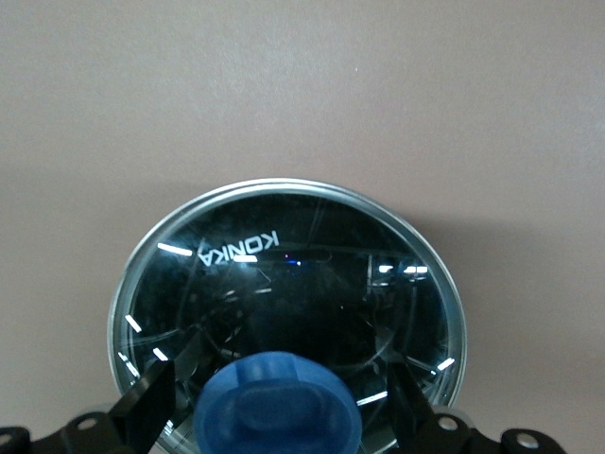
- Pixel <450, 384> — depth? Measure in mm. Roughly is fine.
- Roughly 185 mm.
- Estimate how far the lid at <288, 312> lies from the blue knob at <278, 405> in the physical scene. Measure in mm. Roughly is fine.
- Roughly 50 mm.
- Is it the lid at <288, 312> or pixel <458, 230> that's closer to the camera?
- The lid at <288, 312>.
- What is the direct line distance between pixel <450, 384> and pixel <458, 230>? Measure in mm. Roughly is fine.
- Roughly 107 mm.
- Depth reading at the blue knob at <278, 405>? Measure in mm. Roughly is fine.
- Roughly 137 mm.
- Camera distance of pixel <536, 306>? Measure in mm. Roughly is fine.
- Roughly 259 mm.
